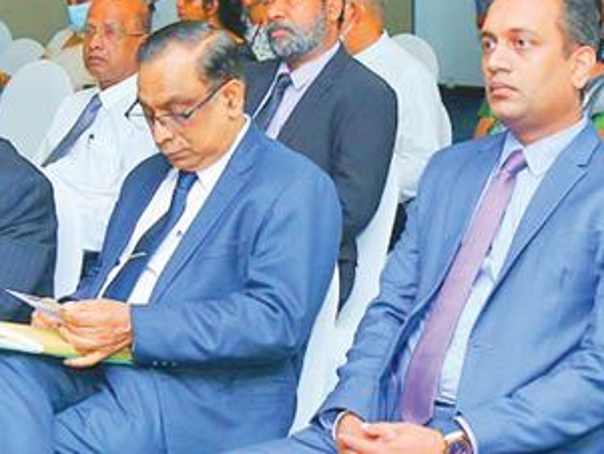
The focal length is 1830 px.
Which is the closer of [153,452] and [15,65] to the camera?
[153,452]

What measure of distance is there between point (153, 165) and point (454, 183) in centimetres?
73

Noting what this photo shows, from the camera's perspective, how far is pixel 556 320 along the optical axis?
2.80 m

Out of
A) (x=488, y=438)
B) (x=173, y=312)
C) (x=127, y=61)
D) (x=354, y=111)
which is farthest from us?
(x=127, y=61)

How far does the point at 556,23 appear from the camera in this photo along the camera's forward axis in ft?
9.62

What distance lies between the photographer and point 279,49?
4470 millimetres

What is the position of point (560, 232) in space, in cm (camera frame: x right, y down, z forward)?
(40, 1, 282)

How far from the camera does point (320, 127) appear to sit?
13.9 ft

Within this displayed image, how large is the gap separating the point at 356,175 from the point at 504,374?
1334 millimetres

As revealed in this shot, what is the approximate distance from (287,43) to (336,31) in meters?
0.17

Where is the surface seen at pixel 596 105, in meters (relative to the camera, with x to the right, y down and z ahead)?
(0.72, -0.29, 4.45)

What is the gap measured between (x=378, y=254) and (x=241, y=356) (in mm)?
817

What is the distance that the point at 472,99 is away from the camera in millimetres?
13707

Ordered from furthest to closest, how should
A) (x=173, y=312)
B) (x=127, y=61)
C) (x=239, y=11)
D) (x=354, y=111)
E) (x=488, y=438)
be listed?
1. (x=239, y=11)
2. (x=127, y=61)
3. (x=354, y=111)
4. (x=173, y=312)
5. (x=488, y=438)

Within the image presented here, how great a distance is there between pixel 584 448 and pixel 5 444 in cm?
99

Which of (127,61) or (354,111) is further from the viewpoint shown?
(127,61)

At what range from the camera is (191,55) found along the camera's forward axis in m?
3.30

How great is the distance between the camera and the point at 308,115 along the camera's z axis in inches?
168

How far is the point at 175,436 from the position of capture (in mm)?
3196

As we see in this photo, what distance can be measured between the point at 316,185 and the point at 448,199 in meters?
0.31

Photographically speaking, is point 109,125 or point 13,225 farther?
point 109,125

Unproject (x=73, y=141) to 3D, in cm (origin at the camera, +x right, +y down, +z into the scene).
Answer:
(-59, -22, 475)

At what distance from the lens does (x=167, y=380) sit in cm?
324
